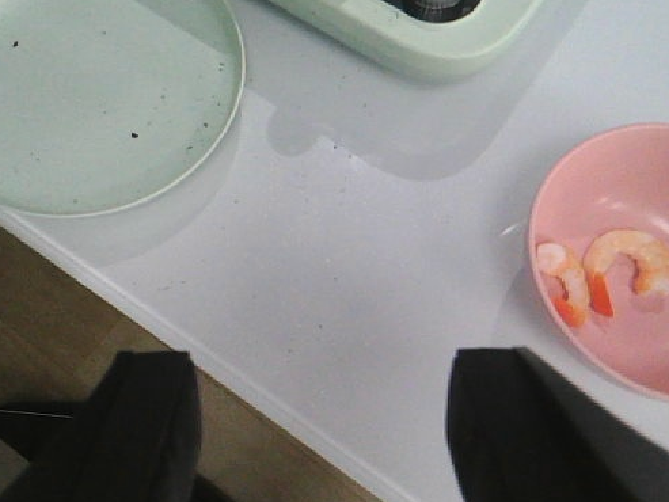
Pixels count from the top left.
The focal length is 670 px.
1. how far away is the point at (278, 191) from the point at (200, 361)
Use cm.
10.3 centimeters
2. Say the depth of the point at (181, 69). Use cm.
39.5 centimeters
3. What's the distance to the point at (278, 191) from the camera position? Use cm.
37.9 centimeters
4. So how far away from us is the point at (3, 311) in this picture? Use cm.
116.1 centimeters
